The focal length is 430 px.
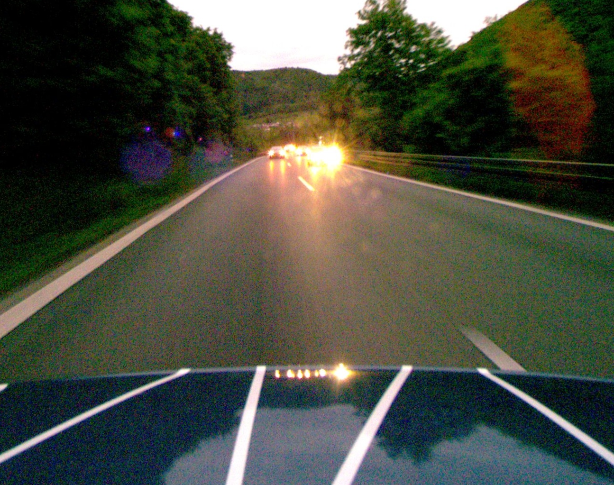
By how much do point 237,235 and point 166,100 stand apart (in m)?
25.4

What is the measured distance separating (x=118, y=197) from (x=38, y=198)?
8.80 ft

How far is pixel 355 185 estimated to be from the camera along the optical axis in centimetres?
1739

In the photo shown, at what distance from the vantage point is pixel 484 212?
10.5 metres

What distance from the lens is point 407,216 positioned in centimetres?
1011

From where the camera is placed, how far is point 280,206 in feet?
39.0

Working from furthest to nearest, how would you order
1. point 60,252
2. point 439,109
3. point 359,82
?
point 359,82 → point 439,109 → point 60,252

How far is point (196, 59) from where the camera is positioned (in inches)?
2009

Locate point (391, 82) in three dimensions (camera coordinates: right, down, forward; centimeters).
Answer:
(747, -1384, 3673)

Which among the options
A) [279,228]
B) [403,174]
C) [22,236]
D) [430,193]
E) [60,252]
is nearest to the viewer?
[60,252]

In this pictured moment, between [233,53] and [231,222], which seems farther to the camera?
[233,53]

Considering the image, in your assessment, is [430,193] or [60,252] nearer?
[60,252]

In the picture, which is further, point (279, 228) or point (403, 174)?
point (403, 174)

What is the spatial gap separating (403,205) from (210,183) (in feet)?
36.4

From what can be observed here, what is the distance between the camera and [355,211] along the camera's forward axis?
1094cm

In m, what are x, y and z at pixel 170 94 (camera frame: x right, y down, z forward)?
(-10.28, -10.94, 30.41)

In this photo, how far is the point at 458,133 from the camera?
24146mm

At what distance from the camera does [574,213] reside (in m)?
9.56

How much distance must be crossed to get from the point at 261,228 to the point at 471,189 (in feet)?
25.9

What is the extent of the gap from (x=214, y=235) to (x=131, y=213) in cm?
393

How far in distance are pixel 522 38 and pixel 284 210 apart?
55.3 meters

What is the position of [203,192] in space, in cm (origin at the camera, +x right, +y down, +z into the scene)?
(-383, -178, 1567)

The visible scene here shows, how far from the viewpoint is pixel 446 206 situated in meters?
11.3
